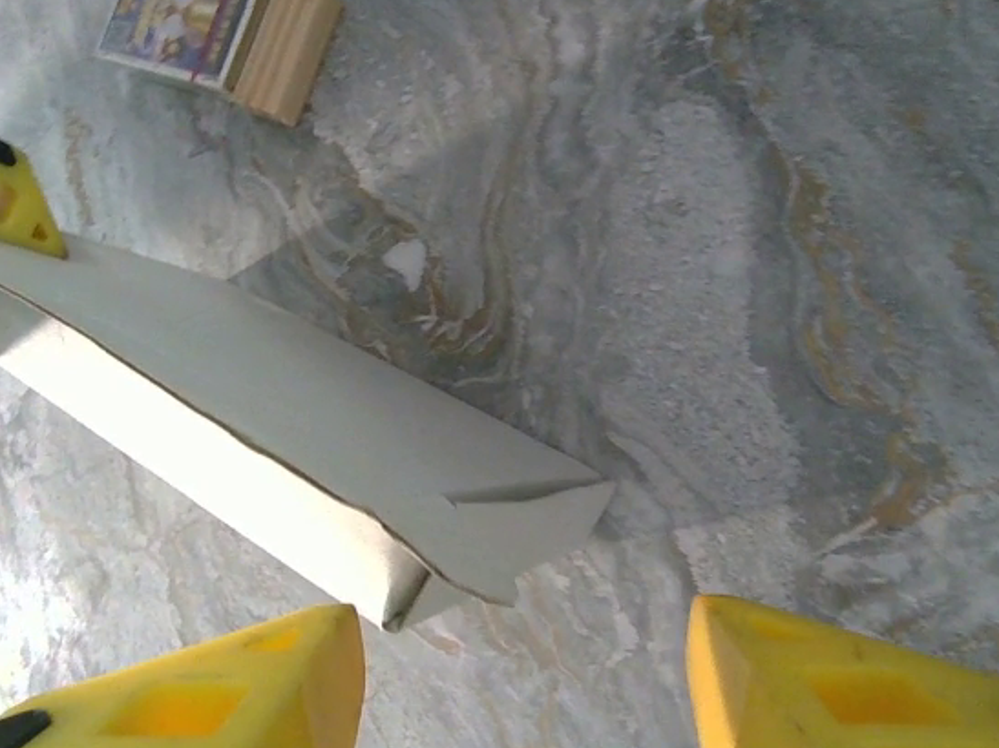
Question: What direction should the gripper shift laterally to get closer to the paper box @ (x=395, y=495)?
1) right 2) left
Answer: 2) left

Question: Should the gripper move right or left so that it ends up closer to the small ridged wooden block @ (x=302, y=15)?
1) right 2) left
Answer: 2) left

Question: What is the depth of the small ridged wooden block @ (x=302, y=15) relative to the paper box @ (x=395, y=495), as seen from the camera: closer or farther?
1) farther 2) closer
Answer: 1) farther

